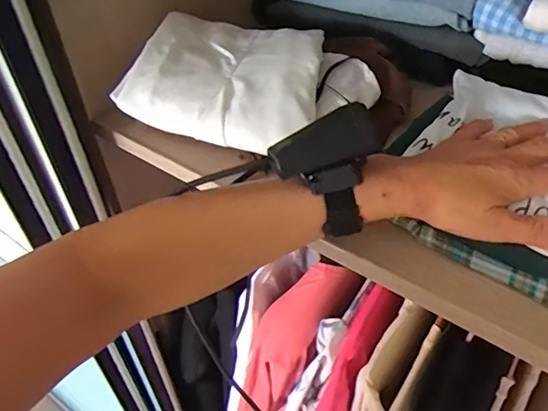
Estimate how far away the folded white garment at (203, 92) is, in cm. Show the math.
Edges: (112, 92), (315, 119)
Physical size ~ 20.3 cm
Apparent size = sqrt((315 - 112)**2 + (119 - 92)**2) = 205 px
Focal length ~ 470 px
Distance = focal length * physical size / apparent size = 470 * 20.3 / 205 = 46.5 cm
